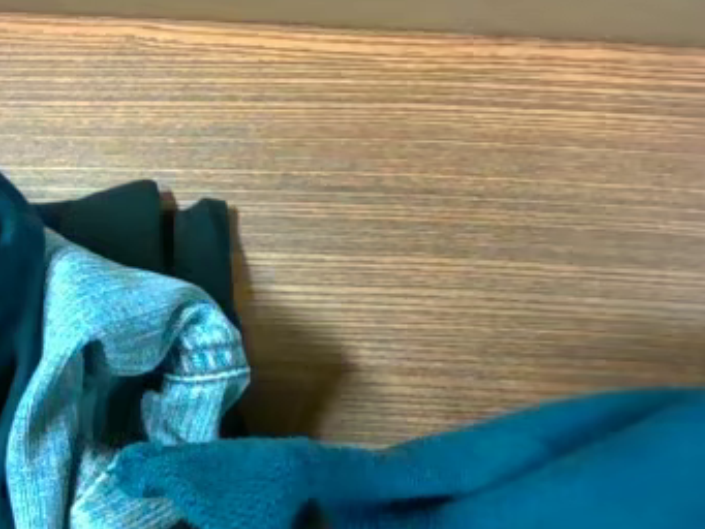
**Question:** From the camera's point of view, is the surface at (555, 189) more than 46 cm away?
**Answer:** nope

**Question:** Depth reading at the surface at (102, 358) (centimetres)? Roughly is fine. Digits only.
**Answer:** 15

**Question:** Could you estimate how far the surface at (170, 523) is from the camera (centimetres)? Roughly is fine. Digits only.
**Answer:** 16

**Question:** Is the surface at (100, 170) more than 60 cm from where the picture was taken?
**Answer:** nope

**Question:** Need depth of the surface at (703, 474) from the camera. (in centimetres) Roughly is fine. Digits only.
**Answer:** 21

